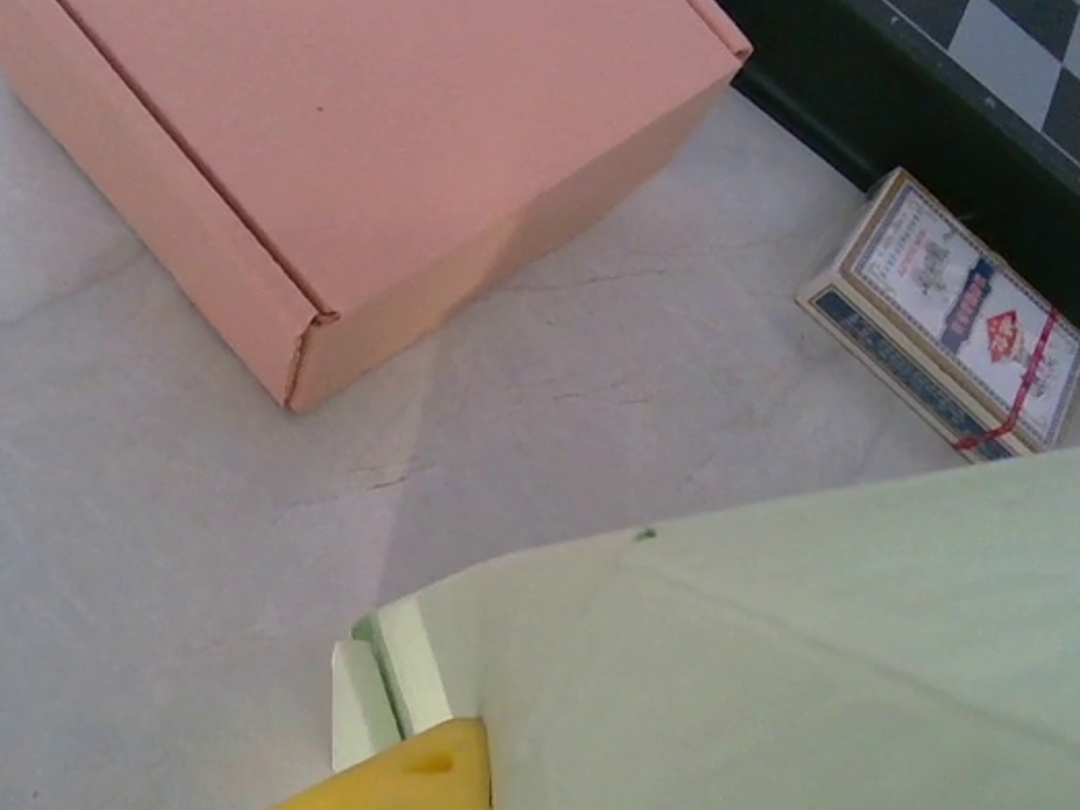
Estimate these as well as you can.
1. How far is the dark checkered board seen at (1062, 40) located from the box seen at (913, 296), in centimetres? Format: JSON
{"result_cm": 12.4}
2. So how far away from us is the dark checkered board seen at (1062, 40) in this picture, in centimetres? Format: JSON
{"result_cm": 27.6}
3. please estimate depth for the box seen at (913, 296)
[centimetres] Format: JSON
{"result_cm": 24.1}
